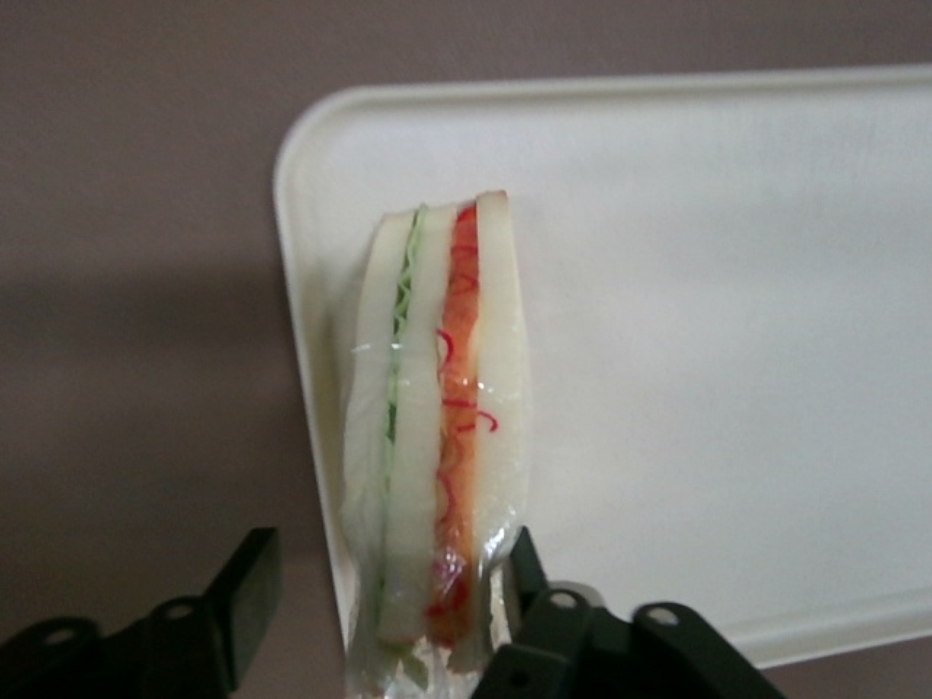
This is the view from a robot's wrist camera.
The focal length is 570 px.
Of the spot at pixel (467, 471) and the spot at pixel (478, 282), the spot at pixel (467, 471) is higher.
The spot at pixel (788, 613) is 0.0 cm above the tabletop.
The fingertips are 6.8 cm off the tabletop.
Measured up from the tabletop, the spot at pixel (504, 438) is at 8.8 cm.
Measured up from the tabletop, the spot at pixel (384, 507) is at 9.1 cm.
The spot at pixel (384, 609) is 9.9 cm above the tabletop.
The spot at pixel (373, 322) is 6.2 cm above the tabletop.
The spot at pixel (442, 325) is 7.1 cm above the tabletop.
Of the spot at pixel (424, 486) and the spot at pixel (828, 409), the spot at pixel (828, 409) is lower.
